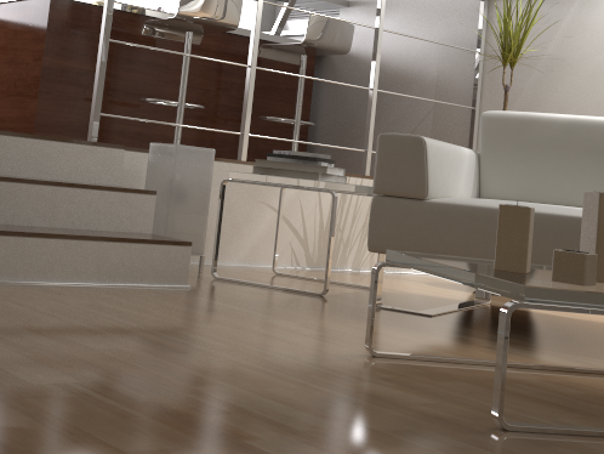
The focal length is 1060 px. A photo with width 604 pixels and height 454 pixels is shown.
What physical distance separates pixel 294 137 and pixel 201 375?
3.93 meters

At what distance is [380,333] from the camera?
303 cm

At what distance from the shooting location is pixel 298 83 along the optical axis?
5942 millimetres

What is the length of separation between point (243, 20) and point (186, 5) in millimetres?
2103

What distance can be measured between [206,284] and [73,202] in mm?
554

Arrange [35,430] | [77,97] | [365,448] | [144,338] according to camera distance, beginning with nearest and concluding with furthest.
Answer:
1. [35,430]
2. [365,448]
3. [144,338]
4. [77,97]

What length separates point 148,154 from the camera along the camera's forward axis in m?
4.32

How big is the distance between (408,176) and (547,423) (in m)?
1.50

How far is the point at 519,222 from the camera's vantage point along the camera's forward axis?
228 centimetres

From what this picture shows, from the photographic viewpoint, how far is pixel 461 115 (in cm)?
574

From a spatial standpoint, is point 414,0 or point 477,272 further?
point 414,0

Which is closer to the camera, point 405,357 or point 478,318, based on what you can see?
point 405,357

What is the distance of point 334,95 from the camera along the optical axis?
21.4 feet

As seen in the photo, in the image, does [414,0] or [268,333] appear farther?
[414,0]

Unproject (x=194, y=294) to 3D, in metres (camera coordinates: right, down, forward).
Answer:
(-0.34, 0.21, 3.43)

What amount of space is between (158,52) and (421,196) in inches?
108

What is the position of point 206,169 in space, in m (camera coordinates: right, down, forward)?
(-0.37, -0.22, 4.13)

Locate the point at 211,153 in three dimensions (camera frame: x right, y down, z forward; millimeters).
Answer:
(-351, -284, 4135)

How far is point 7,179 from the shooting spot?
134 inches

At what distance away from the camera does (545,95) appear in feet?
17.5

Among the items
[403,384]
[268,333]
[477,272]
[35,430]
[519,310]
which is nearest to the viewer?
[35,430]

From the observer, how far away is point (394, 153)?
3489 mm

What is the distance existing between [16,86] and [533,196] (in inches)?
115
